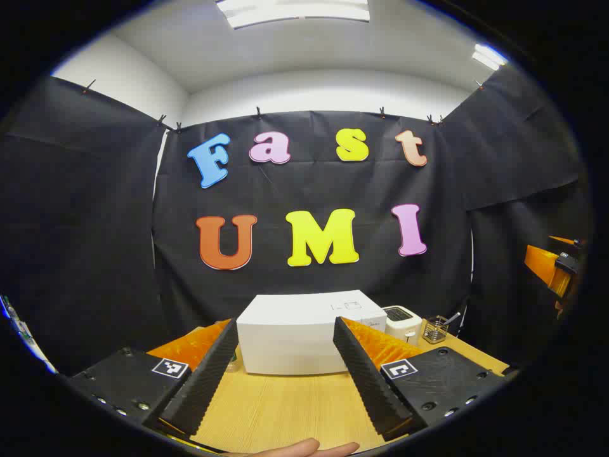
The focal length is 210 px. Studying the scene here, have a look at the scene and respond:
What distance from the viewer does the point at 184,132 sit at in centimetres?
100.5

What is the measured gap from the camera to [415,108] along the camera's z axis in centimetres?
119.0

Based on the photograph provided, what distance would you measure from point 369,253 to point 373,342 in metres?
0.885

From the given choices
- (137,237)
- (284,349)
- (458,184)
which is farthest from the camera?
(458,184)

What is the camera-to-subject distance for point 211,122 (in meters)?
1.031

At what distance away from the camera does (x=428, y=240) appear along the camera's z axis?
0.908 m

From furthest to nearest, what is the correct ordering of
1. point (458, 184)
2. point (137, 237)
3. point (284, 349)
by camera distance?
point (458, 184) → point (137, 237) → point (284, 349)

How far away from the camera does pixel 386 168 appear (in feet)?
3.333

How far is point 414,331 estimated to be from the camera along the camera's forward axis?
1.581 feet

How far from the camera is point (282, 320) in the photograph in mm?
460

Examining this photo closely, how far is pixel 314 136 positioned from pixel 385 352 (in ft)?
3.860

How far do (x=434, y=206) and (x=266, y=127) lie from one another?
1085 mm

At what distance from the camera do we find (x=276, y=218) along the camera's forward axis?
97.1 centimetres

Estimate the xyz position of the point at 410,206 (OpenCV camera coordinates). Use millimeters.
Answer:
(558, -131, 962)

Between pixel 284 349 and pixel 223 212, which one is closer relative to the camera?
pixel 284 349

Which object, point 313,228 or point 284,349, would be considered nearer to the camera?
point 284,349

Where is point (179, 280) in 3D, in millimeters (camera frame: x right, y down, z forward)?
(-632, 300, 863)

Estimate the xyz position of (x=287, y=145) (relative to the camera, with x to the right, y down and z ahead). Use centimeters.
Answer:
(-8.8, -52.5, 104.4)

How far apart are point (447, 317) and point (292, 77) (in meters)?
2.221

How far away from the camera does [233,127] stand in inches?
40.87

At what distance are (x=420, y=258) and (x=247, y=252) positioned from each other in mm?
861

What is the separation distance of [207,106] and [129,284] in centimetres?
159.9

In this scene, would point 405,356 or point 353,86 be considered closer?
point 405,356
